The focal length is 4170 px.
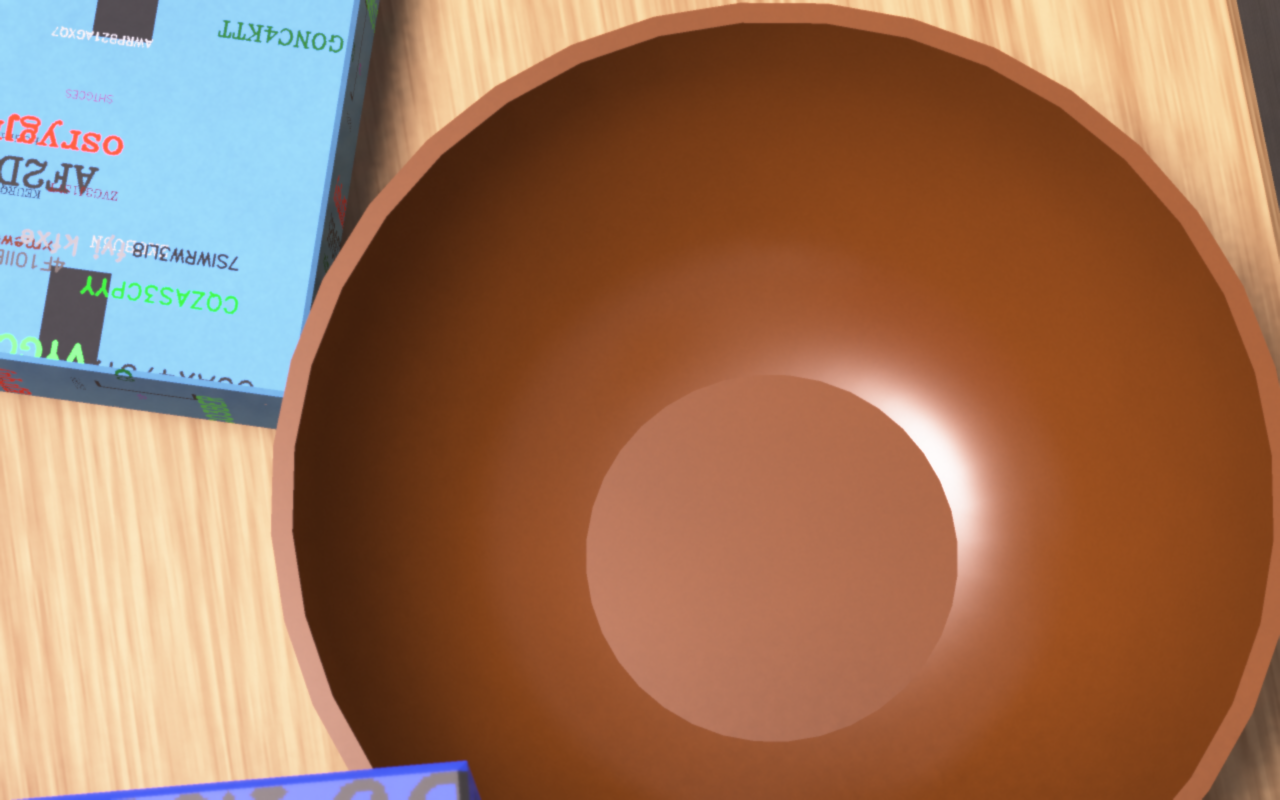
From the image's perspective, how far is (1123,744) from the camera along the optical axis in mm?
604

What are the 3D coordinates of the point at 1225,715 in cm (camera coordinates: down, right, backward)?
(4.4, 8.1, -57.7)

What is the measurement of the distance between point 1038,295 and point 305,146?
0.368 ft

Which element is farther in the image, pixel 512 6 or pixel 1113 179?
pixel 512 6

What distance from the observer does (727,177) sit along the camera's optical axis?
62.8cm

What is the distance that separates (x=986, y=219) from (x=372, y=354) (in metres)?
0.10

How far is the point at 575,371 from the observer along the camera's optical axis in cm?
63.7

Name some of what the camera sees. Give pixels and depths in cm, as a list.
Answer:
- bowl (782, 436): 63.9 cm

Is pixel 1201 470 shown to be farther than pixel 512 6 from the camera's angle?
No

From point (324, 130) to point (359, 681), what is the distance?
86 mm

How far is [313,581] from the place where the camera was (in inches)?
23.18

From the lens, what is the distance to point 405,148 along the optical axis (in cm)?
65.2

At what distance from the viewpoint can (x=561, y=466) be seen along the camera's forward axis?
637 mm

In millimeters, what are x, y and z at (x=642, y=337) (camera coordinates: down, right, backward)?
(-10, 0, -640)

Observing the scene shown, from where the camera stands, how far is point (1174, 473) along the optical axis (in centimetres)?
61.3

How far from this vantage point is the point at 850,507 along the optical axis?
0.64m

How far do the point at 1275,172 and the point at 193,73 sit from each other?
856mm
